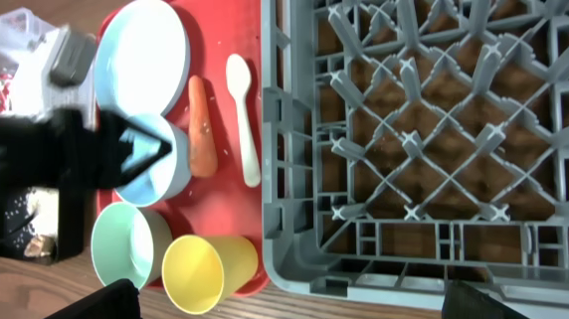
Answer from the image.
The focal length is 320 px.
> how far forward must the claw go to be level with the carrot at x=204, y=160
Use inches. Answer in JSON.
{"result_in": 11.1}
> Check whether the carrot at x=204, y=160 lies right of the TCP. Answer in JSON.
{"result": false}
